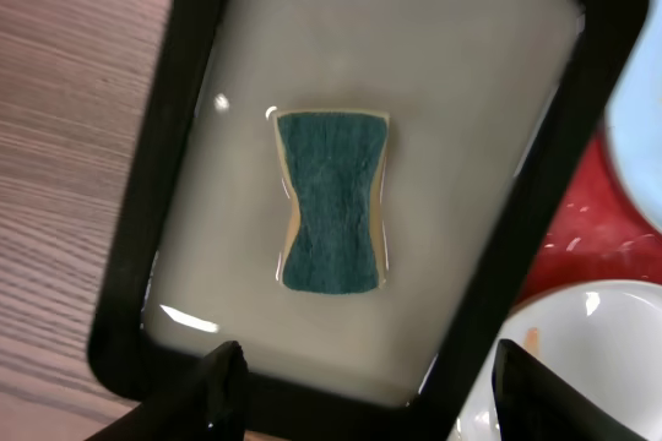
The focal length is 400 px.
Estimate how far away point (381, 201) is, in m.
0.218
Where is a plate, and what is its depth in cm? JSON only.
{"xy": [630, 341], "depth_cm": 24.7}
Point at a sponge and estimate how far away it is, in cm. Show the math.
Pixel: (330, 140)
Opposite edges: (331, 110), (331, 293)
Size in the image = 293 - 110 = 183 px
True size ≈ 8.8 cm
Distance from the camera = focal length · true size / size in the image = 400 · 8.8 / 183 = 19.2 cm
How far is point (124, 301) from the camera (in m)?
0.200
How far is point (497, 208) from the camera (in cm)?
22.4
